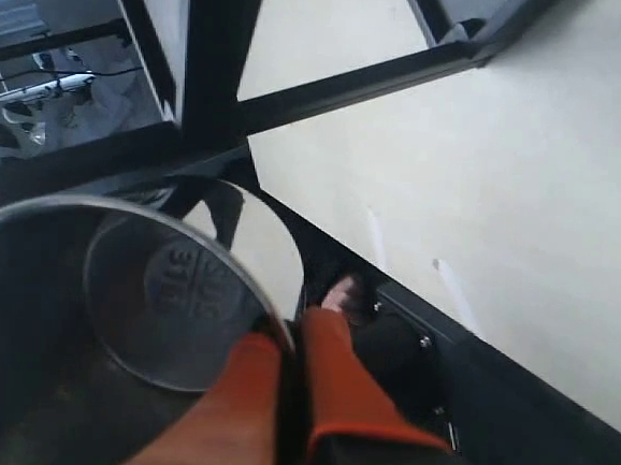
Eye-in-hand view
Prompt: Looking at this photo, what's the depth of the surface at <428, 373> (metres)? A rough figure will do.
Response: 0.48 metres.

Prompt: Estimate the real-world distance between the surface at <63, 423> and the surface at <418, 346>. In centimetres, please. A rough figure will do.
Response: 37 centimetres.

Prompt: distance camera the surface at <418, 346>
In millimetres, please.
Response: 476 millimetres.

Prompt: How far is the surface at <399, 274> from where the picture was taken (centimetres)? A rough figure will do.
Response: 52 centimetres.

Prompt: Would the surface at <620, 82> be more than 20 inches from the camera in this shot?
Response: No.

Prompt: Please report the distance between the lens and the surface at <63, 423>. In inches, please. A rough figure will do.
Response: 6 inches.

